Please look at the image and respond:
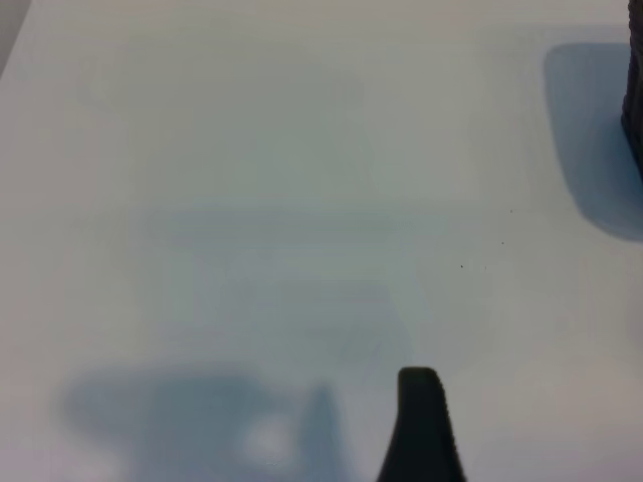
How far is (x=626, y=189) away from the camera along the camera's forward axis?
0.320 meters

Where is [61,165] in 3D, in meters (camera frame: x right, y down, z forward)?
(-0.161, -0.038, 0.317)

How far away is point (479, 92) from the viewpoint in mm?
357

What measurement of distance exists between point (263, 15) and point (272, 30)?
0.061 ft

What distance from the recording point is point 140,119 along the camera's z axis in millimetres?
337

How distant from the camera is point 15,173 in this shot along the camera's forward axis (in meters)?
0.313

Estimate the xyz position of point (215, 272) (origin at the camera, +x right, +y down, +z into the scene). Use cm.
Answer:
(-6.1, 2.4, 28.3)

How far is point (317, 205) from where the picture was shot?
0.306 m

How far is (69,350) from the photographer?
25.9 centimetres

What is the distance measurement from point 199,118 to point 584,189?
245 millimetres

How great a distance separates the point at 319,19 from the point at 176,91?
4.86 inches

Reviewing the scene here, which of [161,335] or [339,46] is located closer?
[161,335]

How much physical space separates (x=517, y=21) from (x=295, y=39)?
6.67 inches

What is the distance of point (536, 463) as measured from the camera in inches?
9.35

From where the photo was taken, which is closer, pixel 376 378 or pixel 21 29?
pixel 376 378

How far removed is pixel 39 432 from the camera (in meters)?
0.239

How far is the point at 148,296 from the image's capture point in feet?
0.900

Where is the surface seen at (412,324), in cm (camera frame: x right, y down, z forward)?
(4.4, 5.0, 27.0)

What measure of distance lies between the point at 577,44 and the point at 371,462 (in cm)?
32.9

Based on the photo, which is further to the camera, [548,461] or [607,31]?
[607,31]

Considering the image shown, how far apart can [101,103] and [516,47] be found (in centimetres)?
29.4
